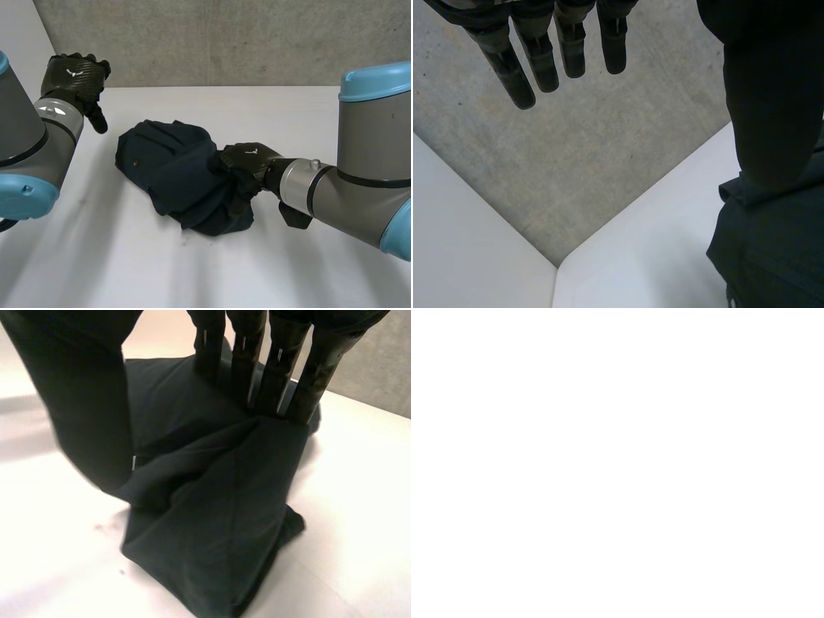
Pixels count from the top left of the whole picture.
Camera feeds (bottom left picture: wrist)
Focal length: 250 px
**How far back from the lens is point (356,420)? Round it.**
56 centimetres

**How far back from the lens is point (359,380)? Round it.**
64 centimetres

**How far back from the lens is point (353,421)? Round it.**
56 centimetres

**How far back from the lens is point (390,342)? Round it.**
57 centimetres

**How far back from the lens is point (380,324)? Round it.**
57 centimetres

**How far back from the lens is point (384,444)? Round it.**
50 centimetres

